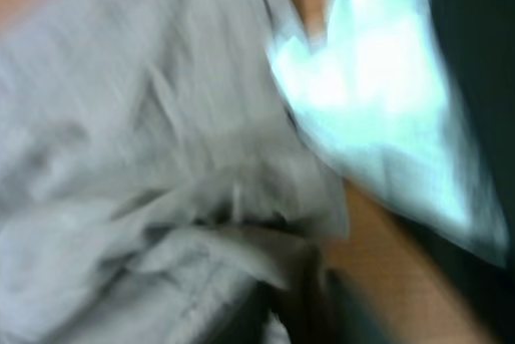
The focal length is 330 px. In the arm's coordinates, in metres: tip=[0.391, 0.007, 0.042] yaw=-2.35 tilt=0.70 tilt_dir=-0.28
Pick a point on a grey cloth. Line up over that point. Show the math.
Grey cloth: pixel (144, 151)
Spot straight below the gripper: (343, 261)
Gap right in the picture ≈ -0.120 m
Gap up in the picture ≈ 0.056 m
Picture right, in the arm's axes = (cos(yaw), sin(yaw)) = (cos(-2.35), sin(-2.35)) = (-0.703, -0.711)
Picture up, in the arm's axes = (-sin(yaw), cos(yaw)) = (0.711, -0.703)
Move = gap right · picture right + gap up · picture up = -0.120 · (-0.703, -0.711) + 0.056 · (0.711, -0.703) = (0.124, 0.046) m
Target = tip + move = (0.391, 0.007) + (0.124, 0.046) = (0.515, 0.053) m
Distance to move = √(0.124² + 0.046²) = 0.132 m
Already lined up (within 0.02 m)? 0.132 ≥ 0.02, so no
